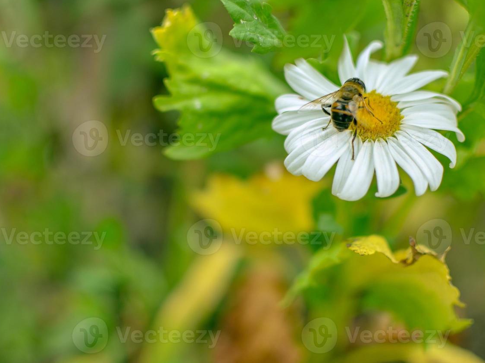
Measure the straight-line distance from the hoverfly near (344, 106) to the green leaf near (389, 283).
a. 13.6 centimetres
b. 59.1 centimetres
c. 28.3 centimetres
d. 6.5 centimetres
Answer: d
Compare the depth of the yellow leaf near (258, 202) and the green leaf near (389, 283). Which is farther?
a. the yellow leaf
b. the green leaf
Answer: a
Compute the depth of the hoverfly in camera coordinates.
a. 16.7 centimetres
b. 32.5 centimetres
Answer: a
